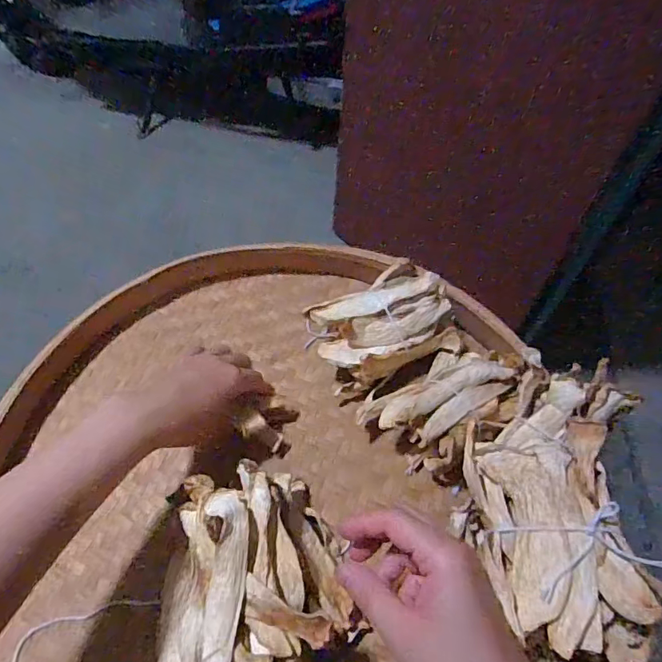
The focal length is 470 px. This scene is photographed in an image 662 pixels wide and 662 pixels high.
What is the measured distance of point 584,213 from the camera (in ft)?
1.471

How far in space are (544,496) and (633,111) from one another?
13.44 inches

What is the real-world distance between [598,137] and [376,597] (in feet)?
1.436

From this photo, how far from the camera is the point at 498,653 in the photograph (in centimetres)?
24.7

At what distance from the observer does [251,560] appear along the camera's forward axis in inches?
13.00

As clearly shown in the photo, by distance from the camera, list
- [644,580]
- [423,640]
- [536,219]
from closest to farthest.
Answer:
1. [423,640]
2. [644,580]
3. [536,219]

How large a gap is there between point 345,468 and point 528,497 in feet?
0.588

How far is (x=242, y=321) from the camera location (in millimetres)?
563

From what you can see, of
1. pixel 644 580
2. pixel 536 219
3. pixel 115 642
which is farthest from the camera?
pixel 536 219

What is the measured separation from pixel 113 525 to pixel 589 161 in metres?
0.551

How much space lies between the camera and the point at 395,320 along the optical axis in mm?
479

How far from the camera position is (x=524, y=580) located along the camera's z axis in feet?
0.971

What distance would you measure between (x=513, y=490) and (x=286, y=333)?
0.313 meters

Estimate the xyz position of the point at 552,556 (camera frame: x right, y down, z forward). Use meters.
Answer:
(0.139, 0.142, 0.297)

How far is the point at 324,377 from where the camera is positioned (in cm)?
51.2

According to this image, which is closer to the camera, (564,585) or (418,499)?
(564,585)

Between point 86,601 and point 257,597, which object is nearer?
point 257,597

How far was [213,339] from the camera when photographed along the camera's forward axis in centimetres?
54.0

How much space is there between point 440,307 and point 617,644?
0.294 meters

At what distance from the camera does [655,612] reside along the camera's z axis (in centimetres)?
27.6

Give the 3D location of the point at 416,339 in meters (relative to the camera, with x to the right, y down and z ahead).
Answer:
(0.088, 0.009, 0.480)

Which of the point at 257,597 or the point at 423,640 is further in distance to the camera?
the point at 257,597

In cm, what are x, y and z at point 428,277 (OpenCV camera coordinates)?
(10.2, -5.6, 49.4)
